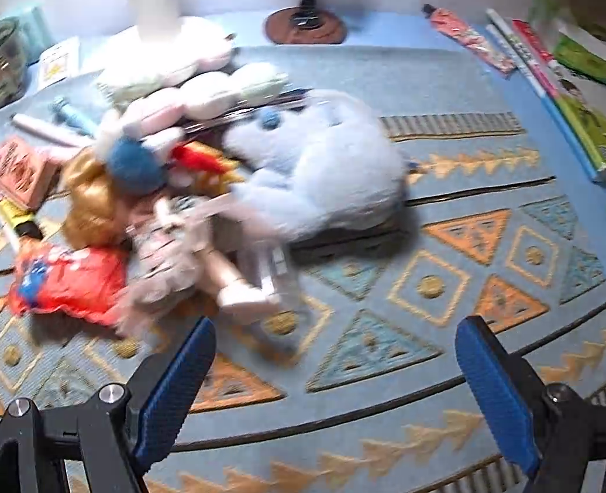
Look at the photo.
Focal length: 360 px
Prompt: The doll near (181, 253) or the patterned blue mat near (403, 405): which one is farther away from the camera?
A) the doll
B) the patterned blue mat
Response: B

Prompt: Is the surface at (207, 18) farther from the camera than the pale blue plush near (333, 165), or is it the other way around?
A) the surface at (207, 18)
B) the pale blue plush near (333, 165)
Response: A

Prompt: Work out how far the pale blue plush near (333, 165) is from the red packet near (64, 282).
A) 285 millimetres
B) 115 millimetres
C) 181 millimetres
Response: C

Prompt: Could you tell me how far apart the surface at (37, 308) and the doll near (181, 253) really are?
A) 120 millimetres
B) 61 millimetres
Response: A

